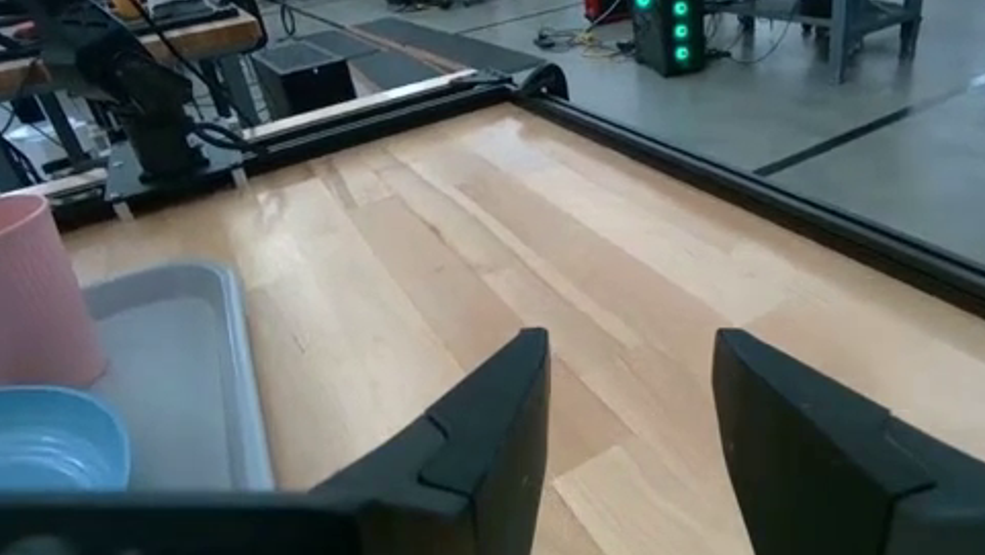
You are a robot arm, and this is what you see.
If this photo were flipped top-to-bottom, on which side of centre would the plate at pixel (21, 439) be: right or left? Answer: left
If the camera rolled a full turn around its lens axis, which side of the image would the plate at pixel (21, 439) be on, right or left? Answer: left
